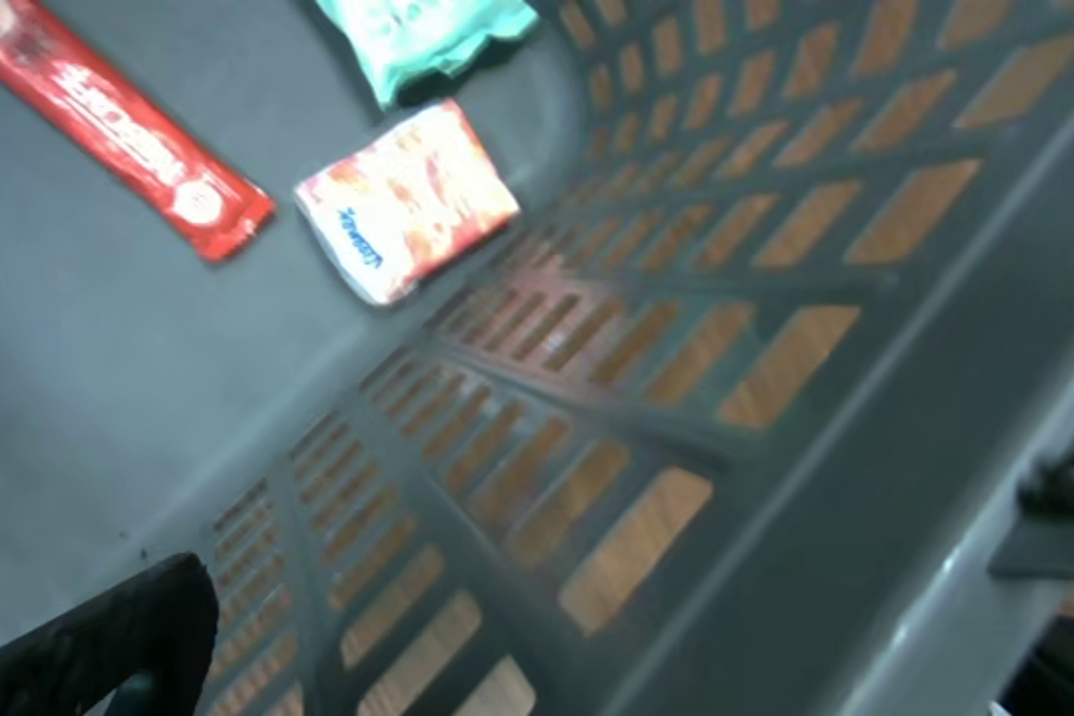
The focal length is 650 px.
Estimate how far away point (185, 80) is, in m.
0.252
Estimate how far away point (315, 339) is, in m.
0.272
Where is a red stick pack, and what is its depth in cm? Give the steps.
Position in the image: (112, 116)
Opposite edges: (68, 136), (121, 74)
Apparent span = √((121 − 68)² + (136 − 74)²) = 82 px
Real span ≈ 3.0 cm
Distance = focal length × real span ÷ apparent span = 650 × 3.0 ÷ 82 = 23.8 cm
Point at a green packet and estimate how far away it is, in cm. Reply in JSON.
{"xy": [418, 30], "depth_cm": 26.6}
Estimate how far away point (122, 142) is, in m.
0.242
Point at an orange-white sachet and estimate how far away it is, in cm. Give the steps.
Position in the image: (406, 199)
Opposite edges: (329, 254), (487, 157)
Apparent span = √((487 − 329)² + (254 − 157)²) = 185 px
Real span ≈ 7.9 cm
Distance = focal length × real span ÷ apparent span = 650 × 7.9 ÷ 185 = 27.8 cm
